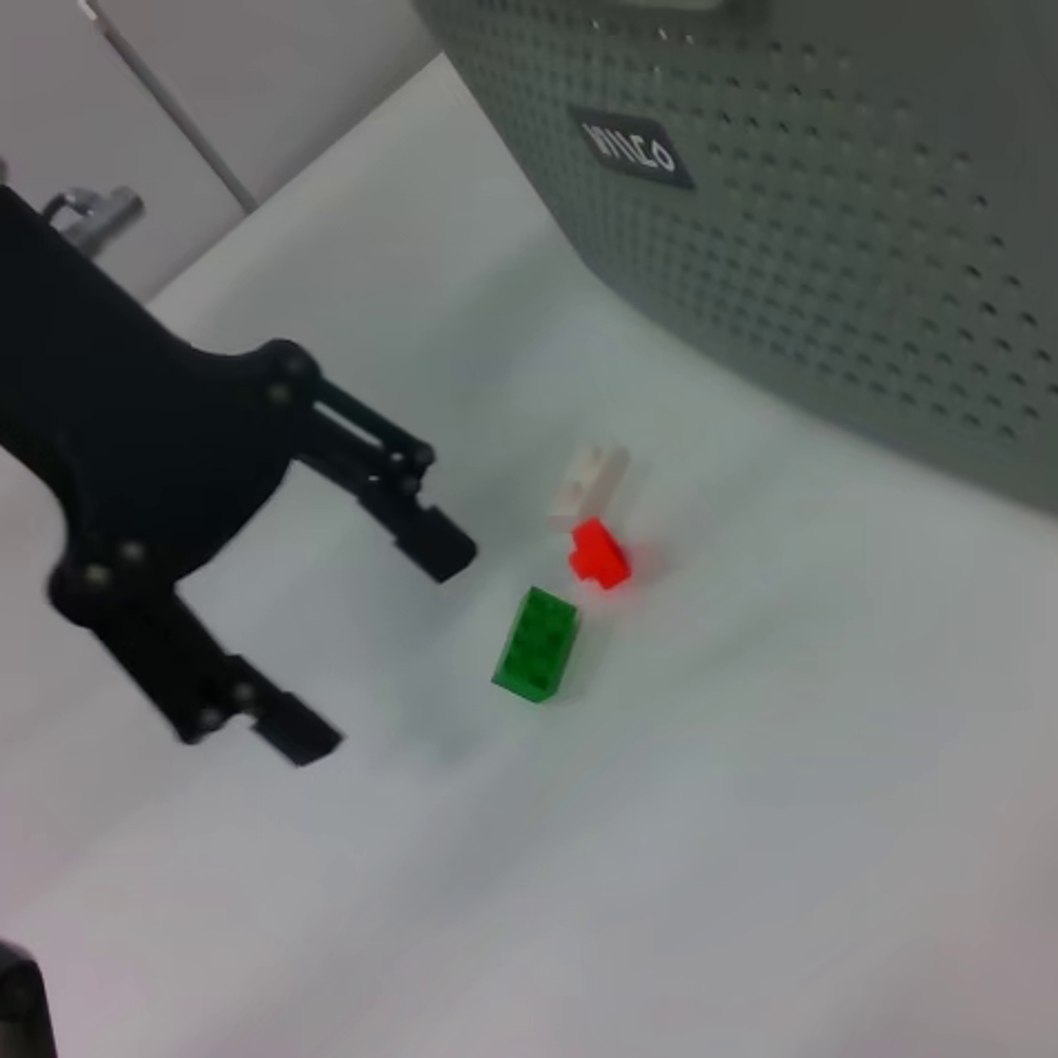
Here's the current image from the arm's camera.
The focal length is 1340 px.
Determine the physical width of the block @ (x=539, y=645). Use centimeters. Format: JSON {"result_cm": 1.8}
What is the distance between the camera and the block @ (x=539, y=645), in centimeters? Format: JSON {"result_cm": 39.7}
